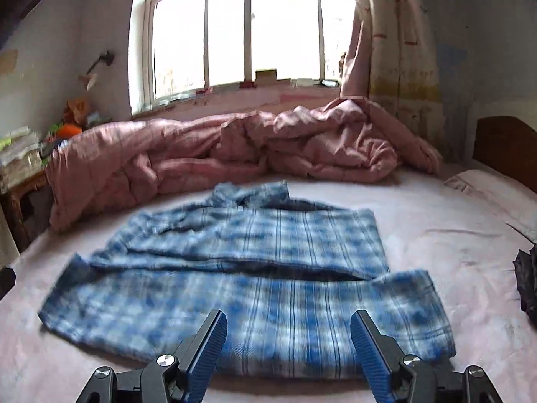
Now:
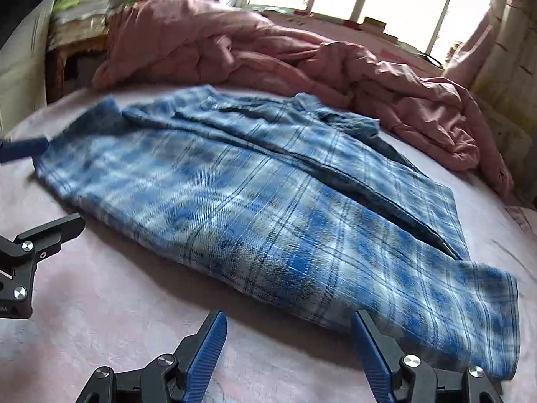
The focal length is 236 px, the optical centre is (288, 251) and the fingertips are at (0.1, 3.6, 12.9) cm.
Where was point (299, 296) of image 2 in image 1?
[229, 363]
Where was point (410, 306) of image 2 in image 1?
[311, 344]
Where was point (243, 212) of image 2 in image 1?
[187, 324]
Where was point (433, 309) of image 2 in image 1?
[338, 336]
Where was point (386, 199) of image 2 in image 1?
[293, 263]
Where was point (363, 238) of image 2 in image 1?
[273, 306]
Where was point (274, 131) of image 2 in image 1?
[200, 241]
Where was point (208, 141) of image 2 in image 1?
[155, 274]
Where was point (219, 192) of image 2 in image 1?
[172, 313]
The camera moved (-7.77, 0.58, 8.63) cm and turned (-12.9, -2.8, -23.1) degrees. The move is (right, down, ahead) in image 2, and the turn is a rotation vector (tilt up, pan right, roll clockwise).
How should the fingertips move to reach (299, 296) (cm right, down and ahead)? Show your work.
In image 1: (229, 363)
Lens distortion: too large to triangulate
Depth ≈ 12.9 cm
Right of the camera = (x − centre x) × depth / focal length = (299 − 288) × 12.9 / 236 = 0.6 cm
Down from the camera = (y − centre y) × depth / focal length = (296 − 251) × 12.9 / 236 = 2.5 cm
From the fingertips = (right, down, depth) − fingertips = (0.6, 2.5, 12.9) − (0.1, 3.6, 12.9) = (0.5, -1.1, 0.0) cm
Would closing now pinch that exact spot? maybe
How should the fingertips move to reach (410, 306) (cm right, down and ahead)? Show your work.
In image 1: (311, 344)
Lens distortion: too large to triangulate
Depth ≈ 14.3 cm
Right of the camera ≈ 8.4 cm
Down from the camera ≈ 3.8 cm
From the fingertips = (right, down, depth) − fingertips = (8.4, 3.8, 14.3) − (0.1, 3.6, 12.9) = (8.3, 0.2, 1.4) cm
Would closing now pinch that exact spot? no
